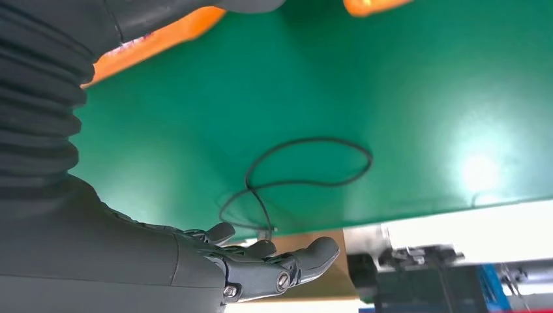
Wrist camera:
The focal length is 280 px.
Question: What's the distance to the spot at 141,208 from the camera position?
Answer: Somewhere near 44.5 centimeters.

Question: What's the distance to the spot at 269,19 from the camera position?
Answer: Somewhere near 21.2 centimeters.

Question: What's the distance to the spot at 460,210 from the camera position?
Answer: Somewhere near 44.8 centimeters.

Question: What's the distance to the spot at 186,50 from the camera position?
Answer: Somewhere near 23.1 centimeters.

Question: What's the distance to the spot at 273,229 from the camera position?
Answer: Somewhere near 48.1 centimeters.

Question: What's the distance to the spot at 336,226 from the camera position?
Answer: Somewhere near 47.7 centimeters.

